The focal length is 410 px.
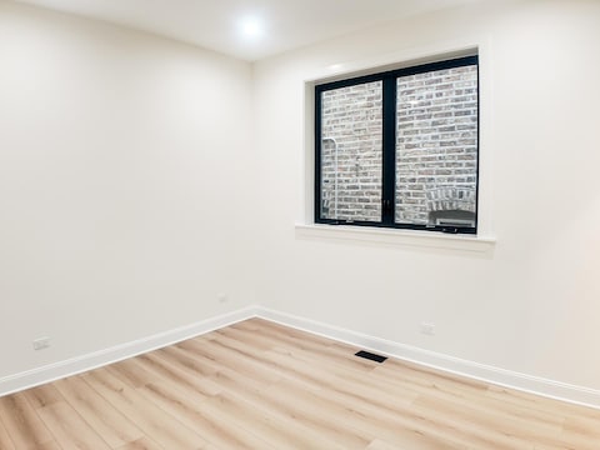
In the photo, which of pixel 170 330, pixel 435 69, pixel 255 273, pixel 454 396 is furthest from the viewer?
pixel 255 273

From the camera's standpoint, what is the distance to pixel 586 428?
237 centimetres

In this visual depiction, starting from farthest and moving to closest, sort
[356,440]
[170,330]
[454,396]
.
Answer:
[170,330]
[454,396]
[356,440]

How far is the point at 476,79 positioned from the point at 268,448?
9.80 ft

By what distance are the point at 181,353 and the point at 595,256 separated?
330cm

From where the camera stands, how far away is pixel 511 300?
2872mm

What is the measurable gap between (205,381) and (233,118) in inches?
104

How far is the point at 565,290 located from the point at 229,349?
2.73m

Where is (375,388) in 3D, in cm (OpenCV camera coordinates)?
(55, 119, 294)

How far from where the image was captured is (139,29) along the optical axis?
139 inches

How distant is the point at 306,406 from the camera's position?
2.72 metres

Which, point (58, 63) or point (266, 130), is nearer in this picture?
point (58, 63)

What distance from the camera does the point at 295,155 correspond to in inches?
164

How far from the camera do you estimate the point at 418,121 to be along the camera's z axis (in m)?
3.47

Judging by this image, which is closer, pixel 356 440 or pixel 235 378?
pixel 356 440

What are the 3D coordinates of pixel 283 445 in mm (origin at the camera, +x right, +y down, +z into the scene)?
(-93, 1247, 2308)

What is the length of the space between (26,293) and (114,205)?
91cm

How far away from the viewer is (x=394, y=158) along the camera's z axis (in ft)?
11.9

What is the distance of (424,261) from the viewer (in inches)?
129

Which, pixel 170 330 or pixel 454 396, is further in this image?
pixel 170 330

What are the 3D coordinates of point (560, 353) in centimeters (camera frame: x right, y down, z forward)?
(177, 87, 270)

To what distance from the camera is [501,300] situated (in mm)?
2917

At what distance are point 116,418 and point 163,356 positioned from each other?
97 cm
